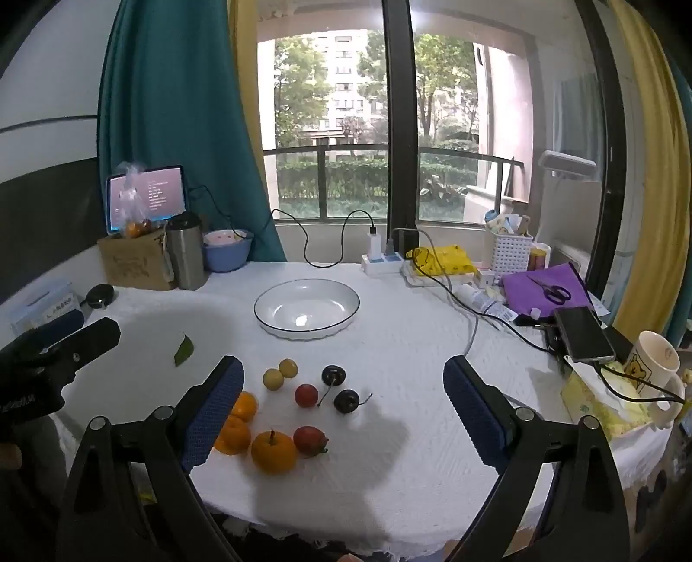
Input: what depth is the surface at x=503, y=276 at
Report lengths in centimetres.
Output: 48.2 cm
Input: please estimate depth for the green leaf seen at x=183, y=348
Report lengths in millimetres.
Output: 361 mm
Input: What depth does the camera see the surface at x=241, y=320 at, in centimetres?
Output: 44.7 cm
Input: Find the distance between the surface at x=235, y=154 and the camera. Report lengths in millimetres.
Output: 567 mm
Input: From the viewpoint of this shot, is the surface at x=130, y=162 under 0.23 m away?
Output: nope
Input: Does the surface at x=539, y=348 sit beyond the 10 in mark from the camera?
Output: yep
